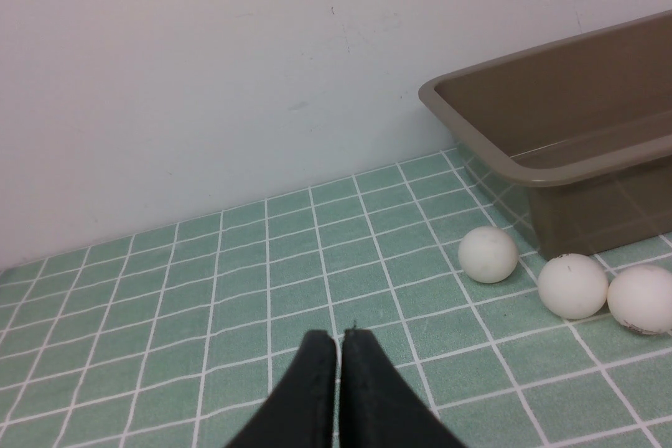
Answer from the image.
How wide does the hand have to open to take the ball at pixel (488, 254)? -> 0.039m.
